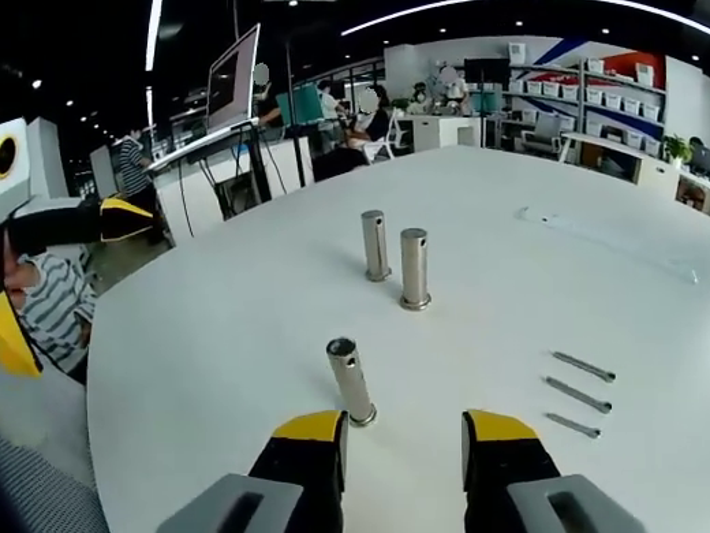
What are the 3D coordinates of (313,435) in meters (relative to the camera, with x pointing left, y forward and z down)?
(0.015, 0.084, 0.055)

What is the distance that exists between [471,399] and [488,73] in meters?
4.043

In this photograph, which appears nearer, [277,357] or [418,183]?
[277,357]

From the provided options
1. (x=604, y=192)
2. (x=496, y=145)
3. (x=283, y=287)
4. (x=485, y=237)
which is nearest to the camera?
(x=283, y=287)

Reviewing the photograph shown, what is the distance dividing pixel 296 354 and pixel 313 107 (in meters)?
1.757

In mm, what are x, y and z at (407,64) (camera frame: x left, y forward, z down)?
(-937, 4848, -4202)

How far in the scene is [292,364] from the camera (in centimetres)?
19.9

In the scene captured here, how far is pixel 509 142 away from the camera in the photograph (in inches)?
162.17

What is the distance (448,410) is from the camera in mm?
148

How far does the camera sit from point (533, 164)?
26.68 inches

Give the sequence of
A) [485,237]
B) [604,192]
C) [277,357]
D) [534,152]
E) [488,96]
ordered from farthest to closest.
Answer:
1. [534,152]
2. [488,96]
3. [604,192]
4. [485,237]
5. [277,357]

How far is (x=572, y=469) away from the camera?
92 mm

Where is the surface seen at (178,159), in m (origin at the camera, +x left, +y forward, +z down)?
(0.370, 0.485, -0.223)

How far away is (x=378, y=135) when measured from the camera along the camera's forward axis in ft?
7.745

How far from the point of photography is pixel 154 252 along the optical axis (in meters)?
2.582

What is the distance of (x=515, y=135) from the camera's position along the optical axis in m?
4.042

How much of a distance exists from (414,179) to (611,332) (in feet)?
1.591

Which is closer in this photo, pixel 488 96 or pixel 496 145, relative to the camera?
pixel 488 96

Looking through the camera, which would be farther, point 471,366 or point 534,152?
point 534,152

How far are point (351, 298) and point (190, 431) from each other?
0.577 feet

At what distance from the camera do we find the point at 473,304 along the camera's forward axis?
0.742 feet

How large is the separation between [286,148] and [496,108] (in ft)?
9.706

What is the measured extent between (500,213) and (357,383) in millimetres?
352
